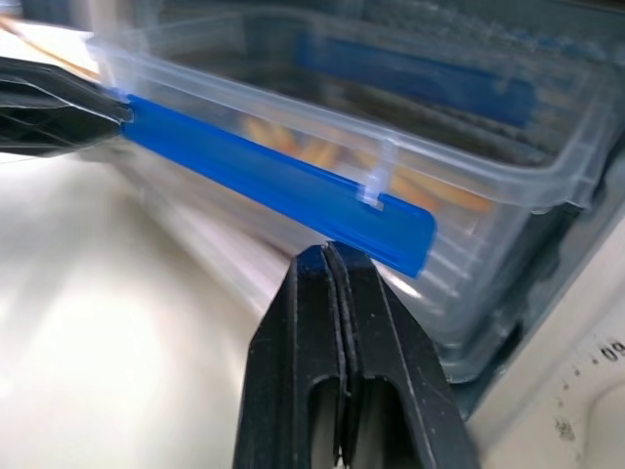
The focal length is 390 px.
4 centimetres wide hole, the blue clip pass or not
(Y/N) -> Y
Tell me the distance from the camera to the blue clip. I need it in cm. Digits only. -> 12.0
